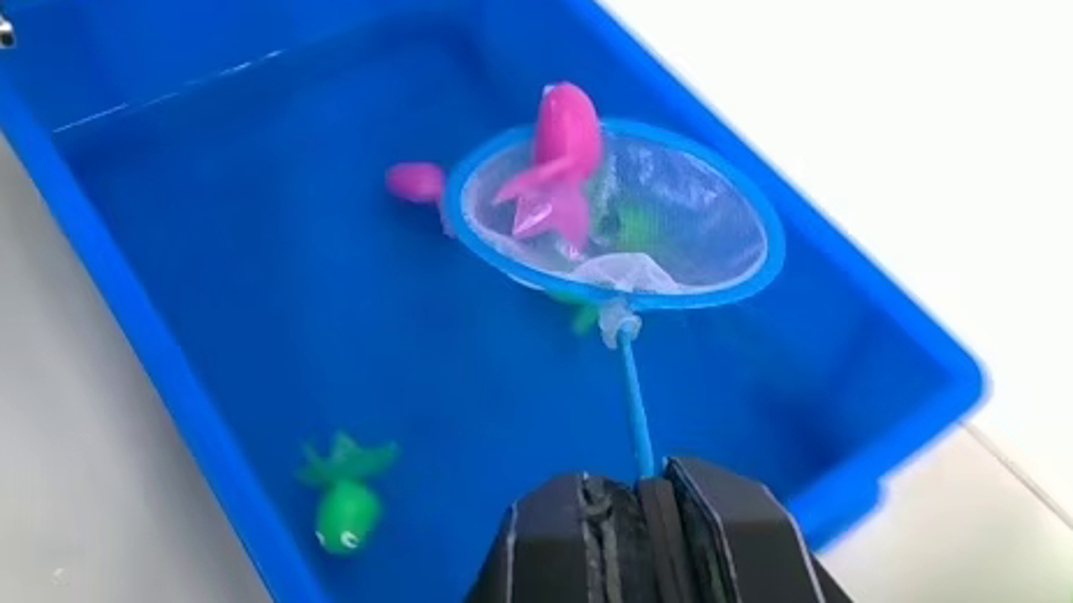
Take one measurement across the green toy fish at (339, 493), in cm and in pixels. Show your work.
Actual span ≈ 3.2 cm
Edge pixels: (325, 549), (353, 441)
Span in pixels = √((353 − 325)² + (549 − 441)²) = 112 px
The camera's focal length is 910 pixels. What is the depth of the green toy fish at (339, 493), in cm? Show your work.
Depth = focal length × actual span ÷ span in pixels = 910 × 3.2 ÷ 112 = 26.0 cm
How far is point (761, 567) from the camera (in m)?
0.068
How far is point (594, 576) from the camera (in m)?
0.067
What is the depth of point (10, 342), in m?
0.277
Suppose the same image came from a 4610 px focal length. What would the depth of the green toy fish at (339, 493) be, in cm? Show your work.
Depth = focal length × actual span ÷ span in pixels = 4610 × 3.2 ÷ 112 = 131.7 cm
